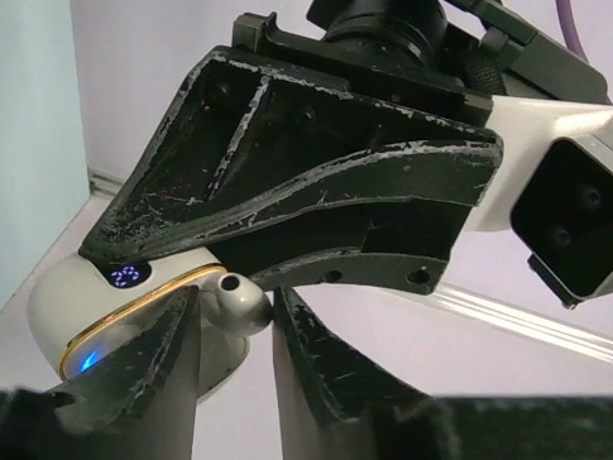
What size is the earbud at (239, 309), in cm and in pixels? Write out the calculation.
True size ≈ 1.8 cm
Edge pixels: (211, 281), (260, 330)
Size in the image = sqrt((260 - 211)^2 + (330 - 281)^2) = 69 px
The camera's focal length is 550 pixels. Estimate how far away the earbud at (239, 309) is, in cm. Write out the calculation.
Depth = focal length * true size / size in the image = 550 * 1.8 / 69 = 14.3 cm
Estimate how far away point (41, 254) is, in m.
0.791
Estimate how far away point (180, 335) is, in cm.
10.6
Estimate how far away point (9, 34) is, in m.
0.565
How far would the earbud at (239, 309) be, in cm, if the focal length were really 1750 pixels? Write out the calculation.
Depth = focal length * true size / size in the image = 1750 * 1.8 / 69 = 45.7 cm
